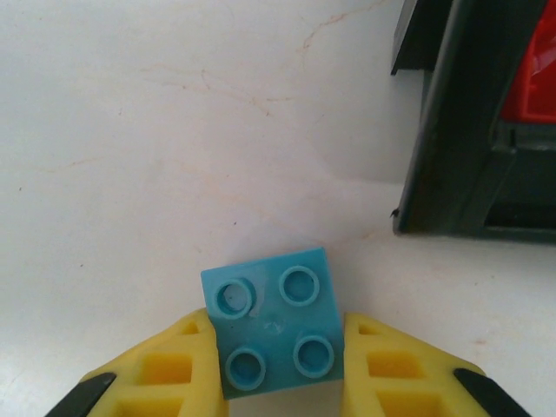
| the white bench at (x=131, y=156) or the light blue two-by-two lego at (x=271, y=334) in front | the light blue two-by-two lego |
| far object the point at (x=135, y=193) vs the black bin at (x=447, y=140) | the point at (x=135, y=193) |
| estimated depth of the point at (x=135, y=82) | 12 cm |
